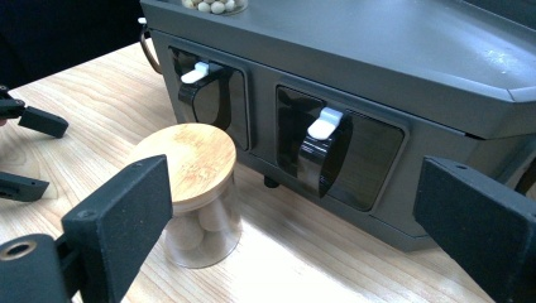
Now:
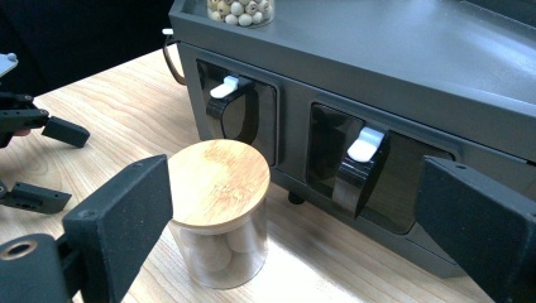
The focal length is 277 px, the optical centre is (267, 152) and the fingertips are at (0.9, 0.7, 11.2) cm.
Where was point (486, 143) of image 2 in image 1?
[432, 118]
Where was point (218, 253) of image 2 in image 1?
[189, 232]
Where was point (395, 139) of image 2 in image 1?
[353, 118]
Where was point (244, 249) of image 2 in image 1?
[215, 228]
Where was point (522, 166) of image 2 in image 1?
[462, 138]
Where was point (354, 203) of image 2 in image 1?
[316, 180]
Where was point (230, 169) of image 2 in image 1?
[198, 150]
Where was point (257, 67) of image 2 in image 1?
[225, 52]
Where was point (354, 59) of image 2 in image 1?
[317, 43]
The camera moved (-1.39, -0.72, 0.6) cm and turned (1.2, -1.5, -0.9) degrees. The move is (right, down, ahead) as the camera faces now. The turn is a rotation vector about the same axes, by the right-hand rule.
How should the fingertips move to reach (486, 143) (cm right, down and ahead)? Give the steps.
Match in image 1: (432, 118)
Lens distortion: small
With the camera's turn undone = (432, 118) rotated by (-1.2, 1.5, 0.9) degrees = (442, 126)
Parallax in x = 442 − 486 = -44 px
Pixels from centre = 442 − 267 = 175 px
Depth = (focal length × move right − pixels from centre × move ahead) / parallax = (277 × (-1.39) − 175 × 0.6) / (-44) = (-385.03 − 105) / (-44) = -490.03 / (-44) = 11.1 cm
Right of the camera = (x − centre x) × depth / focal length = (486 − 267) × 11.1 / 277 = 8.8 cm
Down from the camera = (y − centre y) × depth / focal length = (143 − 152) × 11.1 / 277 = -0.4 cm
From the fingertips = (right, down, depth) − fingertips = (8.8, -0.4, 11.1) − (0.9, 0.7, 11.2) = (7.9, -1.1, -0.1) cm
Is that point where the fingertips would close? no
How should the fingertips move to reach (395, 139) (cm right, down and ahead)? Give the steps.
Match in image 1: (353, 118)
Lens distortion: small
With the camera's turn undone = (353, 118) rotated by (-1.2, 1.5, 0.9) degrees = (361, 125)
Parallax in x = 361 − 395 = -34 px
Pixels from centre = 361 − 267 = 94 px
Depth = (focal length × move right − pixels from centre × move ahead) / parallax = (277 × (-1.39) − 94 × 0.6) / (-34) = (-385.03 − 56.4) / (-34) = -441.43 / (-34) = 13.0 cm
Right of the camera = (x − centre x) × depth / focal length = (395 − 267) × 13.0 / 277 = 6.0 cm
Down from the camera = (y − centre y) × depth / focal length = (139 − 152) × 13.0 / 277 = -0.6 cm
From the fingertips = (right, down, depth) − fingertips = (6.0, -0.6, 13.0) − (0.9, 0.7, 11.2) = (5.1, -1.3, 1.8) cm
Is that point where the fingertips would close? no
